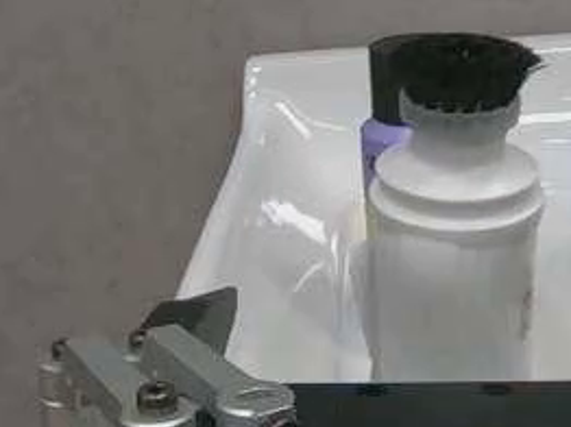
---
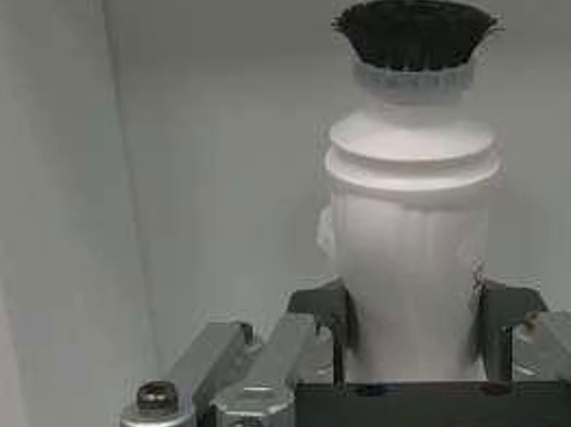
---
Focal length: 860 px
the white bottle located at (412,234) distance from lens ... 18.9 centimeters
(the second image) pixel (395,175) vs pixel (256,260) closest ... pixel (395,175)
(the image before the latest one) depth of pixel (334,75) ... 50.7 centimeters
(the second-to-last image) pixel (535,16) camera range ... 51.0 centimeters
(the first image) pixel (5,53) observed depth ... 54.7 centimeters
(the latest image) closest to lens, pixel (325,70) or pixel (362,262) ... pixel (362,262)
